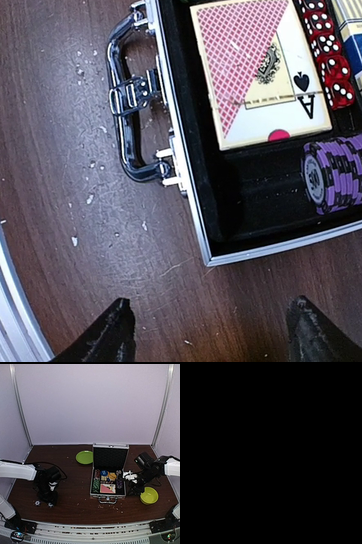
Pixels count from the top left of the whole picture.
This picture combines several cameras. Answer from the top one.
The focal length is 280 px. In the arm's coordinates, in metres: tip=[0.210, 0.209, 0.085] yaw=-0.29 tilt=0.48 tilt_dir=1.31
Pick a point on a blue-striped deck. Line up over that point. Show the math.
Blue-striped deck: at (358, 38)
Spot straight below the gripper: (212, 259)
Error right in the image ≈ 0.094 m
Error up in the image ≈ 0.135 m
Image right, in the arm's axes = (cos(yaw), sin(yaw)) = (cos(-0.29), sin(-0.29)) = (0.958, -0.286)
Image up, in the arm's axes = (-sin(yaw), cos(yaw)) = (0.286, 0.958)
Move = error right * image right + error up * image up = 0.094 * (0.958, -0.286) + 0.135 * (0.286, 0.958) = (0.129, 0.102) m
Goal = tip + move = (0.210, 0.209) + (0.129, 0.102) = (0.339, 0.311) m
Distance to move = sqrt(0.129^2 + 0.102^2) = 0.164 m
Lined up before the move (within 0.02 m)? 0.164 >= 0.02, so no
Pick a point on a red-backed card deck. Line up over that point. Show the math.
Red-backed card deck: at (256, 68)
Spot straight below the gripper: (212, 259)
Error right in the image ≈ 0.027 m
Error up in the image ≈ 0.110 m
Image right, in the arm's axes = (cos(yaw), sin(yaw)) = (cos(-0.29), sin(-0.29)) = (0.958, -0.286)
Image up, in the arm's axes = (-sin(yaw), cos(yaw)) = (0.286, 0.958)
Move = error right * image right + error up * image up = 0.027 * (0.958, -0.286) + 0.110 * (0.286, 0.958) = (0.057, 0.098) m
Goal = tip + move = (0.210, 0.209) + (0.057, 0.098) = (0.267, 0.307) m
Distance to move = sqrt(0.057^2 + 0.098^2) = 0.113 m
Lined up before the move (within 0.02 m)? 0.113 >= 0.02, so no
